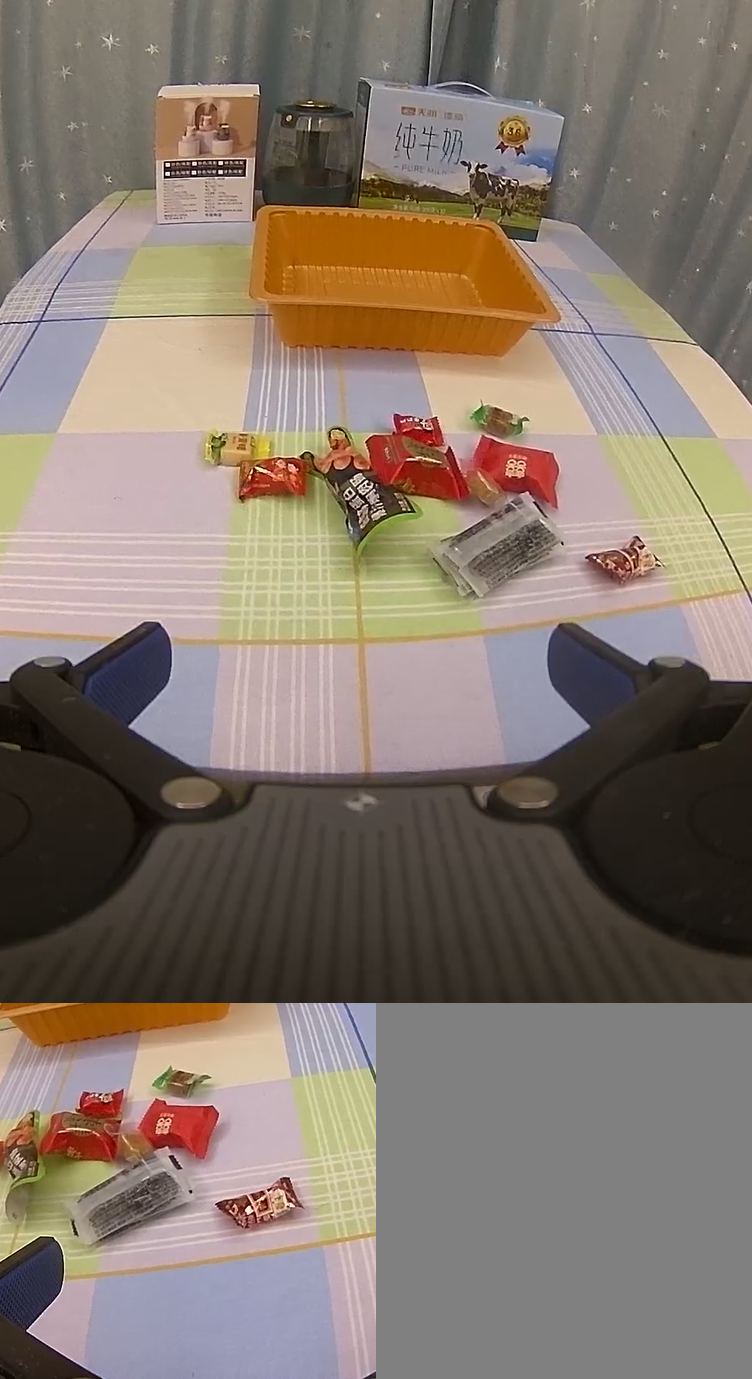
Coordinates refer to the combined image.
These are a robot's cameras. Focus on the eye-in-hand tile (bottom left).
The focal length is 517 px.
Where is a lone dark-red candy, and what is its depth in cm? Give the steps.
Location: (259, 1202)
Edges: (228, 1217), (295, 1192)
Size in the image = √((295 - 228)² + (1217 - 1192)²) = 72 px
Actual size ≈ 4.7 cm
Depth = focal length × actual size / size in the image = 517 × 4.7 / 72 = 33.7 cm
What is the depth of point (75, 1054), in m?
0.52
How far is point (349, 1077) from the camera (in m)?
0.44
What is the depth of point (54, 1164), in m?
0.40
